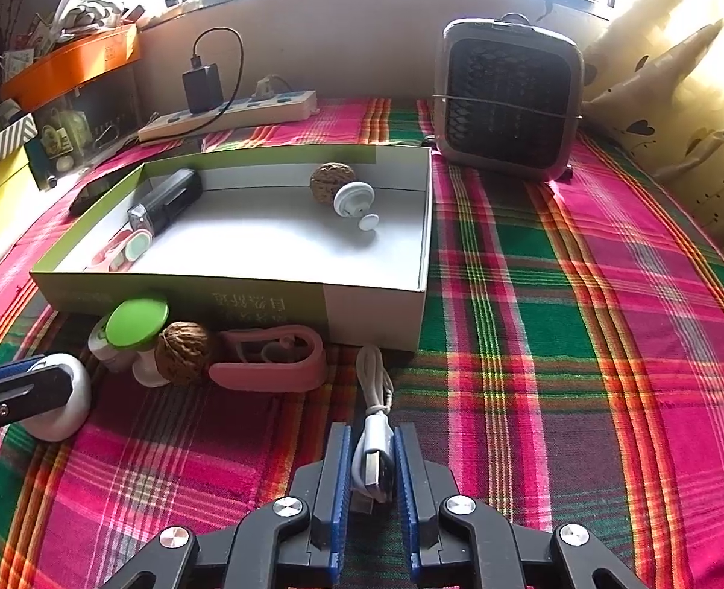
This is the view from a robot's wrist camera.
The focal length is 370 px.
Seen from the camera, the walnut at (184, 353) lies at a depth of 130mm.
The depth of the box at (371, 305) is 140mm.
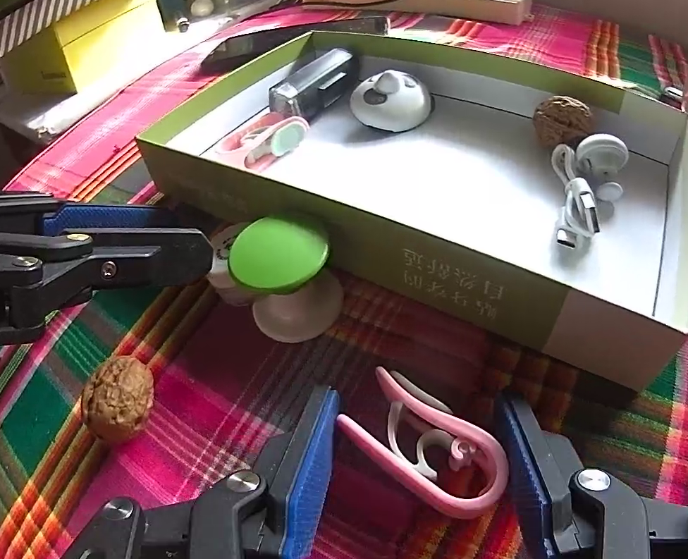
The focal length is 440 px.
Seen from the camera, the pink curved plastic clip at (452, 465) lies at a depth of 111mm.
The depth of the green cardboard box at (388, 247) is 133mm.
